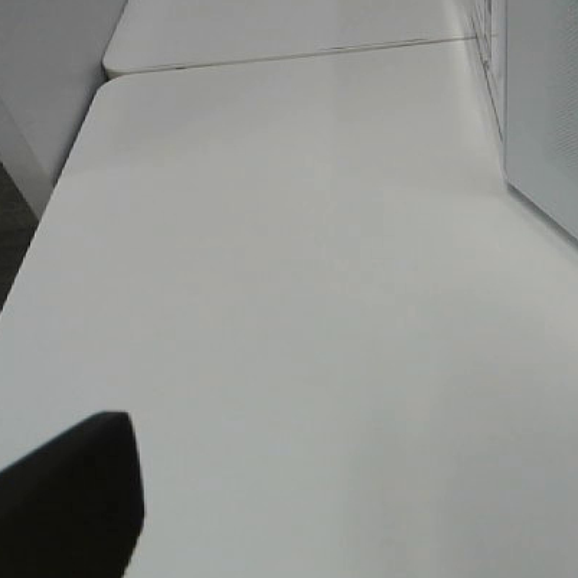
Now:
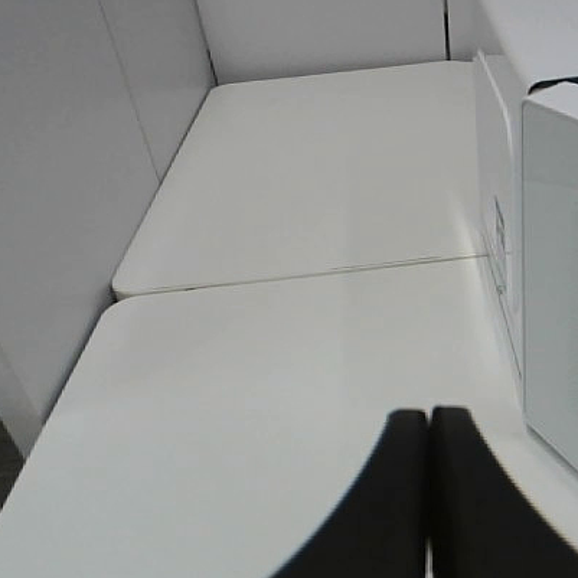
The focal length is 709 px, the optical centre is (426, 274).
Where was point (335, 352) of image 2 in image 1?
[326, 125]
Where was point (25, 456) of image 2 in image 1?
[39, 216]
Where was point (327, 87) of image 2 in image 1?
out of view
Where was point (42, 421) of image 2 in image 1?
[52, 182]
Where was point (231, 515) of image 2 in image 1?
[236, 256]
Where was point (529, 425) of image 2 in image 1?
[508, 183]
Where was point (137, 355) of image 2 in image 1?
[135, 126]
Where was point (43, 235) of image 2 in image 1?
[33, 1]
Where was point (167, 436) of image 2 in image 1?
[172, 194]
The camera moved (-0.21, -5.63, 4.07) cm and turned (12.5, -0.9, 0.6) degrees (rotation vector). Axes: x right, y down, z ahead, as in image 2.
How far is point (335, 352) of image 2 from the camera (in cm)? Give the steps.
In image 1: (326, 125)
Lens distortion: small
Corrected for the turn = (326, 125) rotated by (-12.5, 0.9, -0.6) degrees = (339, 283)
Shift in y = 283 - 352 = -69 px
Pixels from centre = 283 - 274 = 9 px
Depth = (focal length * move down - pixels from centre * move ahead) / shift = (709 * (-5.63) - 9 * 4.07) / (-69) = (-3991.67 - 36.63) / (-69) = -4028.3 / (-69) = 58.4 cm
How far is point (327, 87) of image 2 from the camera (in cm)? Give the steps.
In image 1: out of view, so can't triangulate
Depth ≈ 107.1 cm
